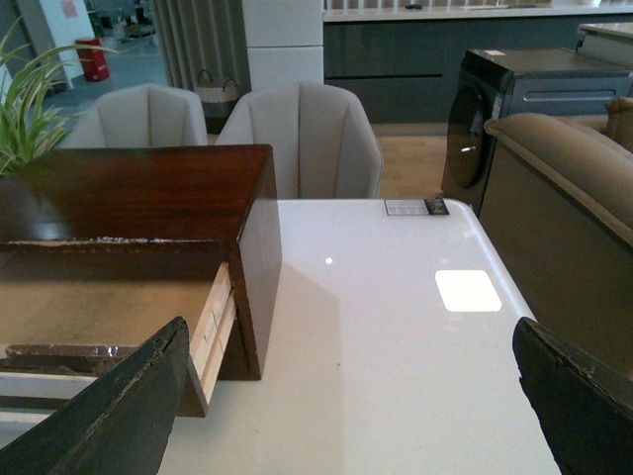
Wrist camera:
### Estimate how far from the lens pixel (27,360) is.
It's 296 millimetres away.

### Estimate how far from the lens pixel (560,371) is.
It's 82 millimetres away.

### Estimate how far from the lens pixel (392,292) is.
It's 646 millimetres away.

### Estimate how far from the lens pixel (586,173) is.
It's 1139 millimetres away.

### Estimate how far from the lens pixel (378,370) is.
It's 514 millimetres away.

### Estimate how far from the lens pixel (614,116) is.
It's 1376 millimetres away.

